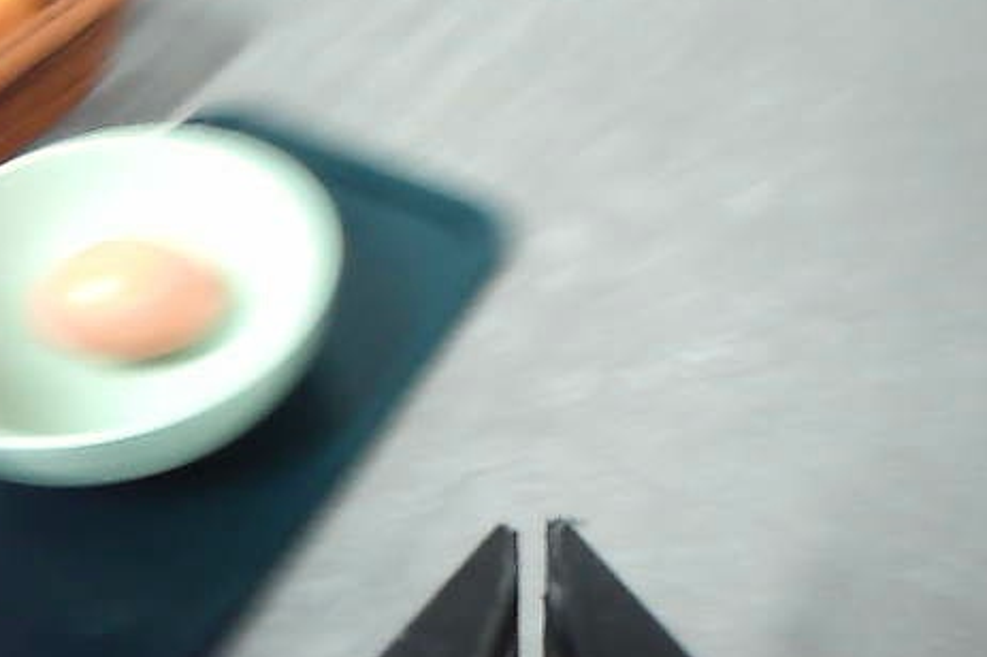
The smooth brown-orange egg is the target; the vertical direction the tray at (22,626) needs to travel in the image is up.
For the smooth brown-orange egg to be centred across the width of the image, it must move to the right.
